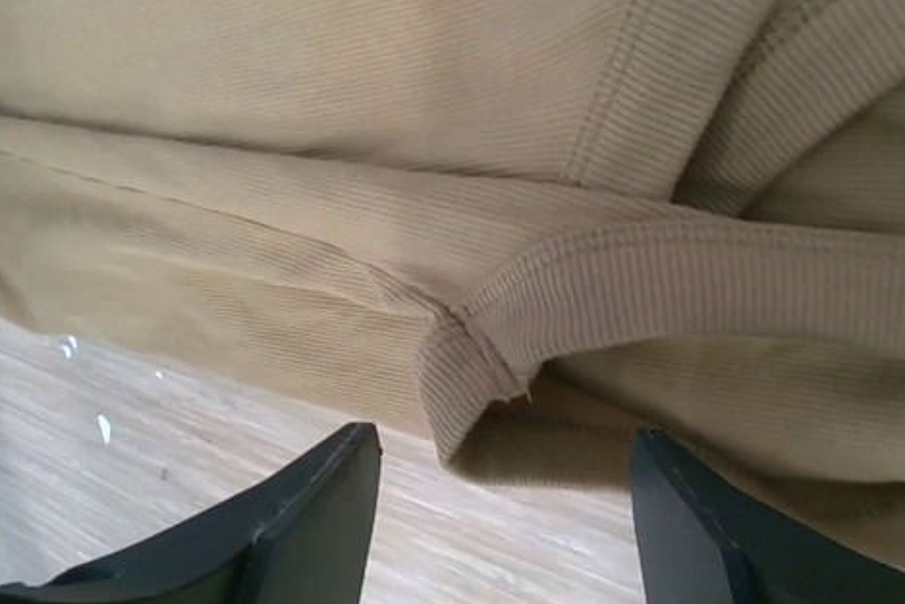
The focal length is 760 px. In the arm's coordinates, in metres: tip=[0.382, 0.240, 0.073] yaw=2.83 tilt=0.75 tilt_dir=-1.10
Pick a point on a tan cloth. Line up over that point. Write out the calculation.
Tan cloth: pixel (693, 85)
Going straight down, the gripper lands at: (599, 367)
Offset right in the picture ≈ 0.018 m
Offset up in the picture ≈ 0.066 m
Picture right, in the arm's axes = (cos(yaw), sin(yaw)) = (cos(2.83), sin(2.83)) = (-0.952, 0.307)
Picture up, in the arm's axes = (-sin(yaw), cos(yaw)) = (-0.307, -0.952)
Move = offset right × picture right + offset up × picture up = 0.018 × (-0.952, 0.307) + 0.066 × (-0.307, -0.952) = (-0.037, -0.057) m
New position = tip + move = (0.382, 0.240) + (-0.037, -0.057) = (0.345, 0.183) m
Length of the move = √((-0.037)² + (-0.057)²) = 0.068 m
Already lined up (within 0.02 m)? 0.068 ≥ 0.02, so no
